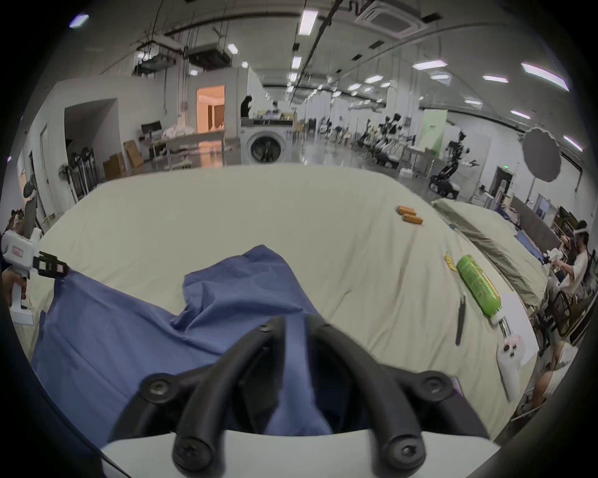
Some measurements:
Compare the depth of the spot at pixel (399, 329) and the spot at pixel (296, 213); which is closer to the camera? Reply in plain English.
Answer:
That would be the spot at pixel (399, 329).
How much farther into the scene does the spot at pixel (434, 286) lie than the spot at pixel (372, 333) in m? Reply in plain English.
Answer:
Estimated 0.066 m.
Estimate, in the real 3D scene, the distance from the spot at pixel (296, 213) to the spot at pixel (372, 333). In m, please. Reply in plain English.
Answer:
About 0.333 m apart.
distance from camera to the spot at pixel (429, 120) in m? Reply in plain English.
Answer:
It's 3.419 m away.
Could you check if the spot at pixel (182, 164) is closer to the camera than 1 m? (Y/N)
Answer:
N
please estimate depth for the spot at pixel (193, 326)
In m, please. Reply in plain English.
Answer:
Roughly 0.191 m.
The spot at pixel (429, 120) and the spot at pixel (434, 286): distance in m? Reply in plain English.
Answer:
It comes to 5.878 m.
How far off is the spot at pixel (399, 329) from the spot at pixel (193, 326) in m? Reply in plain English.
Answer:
Best guess: 0.290 m.
